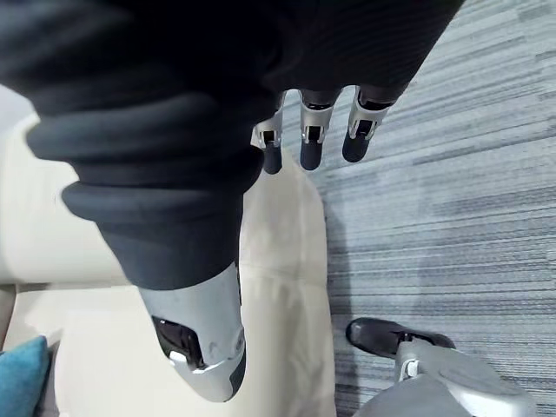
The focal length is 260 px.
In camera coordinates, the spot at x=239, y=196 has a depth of 63 millimetres.
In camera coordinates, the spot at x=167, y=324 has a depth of 71 millimetres.
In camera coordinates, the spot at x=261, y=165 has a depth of 69 millimetres.
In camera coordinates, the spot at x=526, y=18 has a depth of 627 millimetres.
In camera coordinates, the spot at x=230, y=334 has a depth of 79 millimetres.
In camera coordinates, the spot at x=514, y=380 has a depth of 443 millimetres.
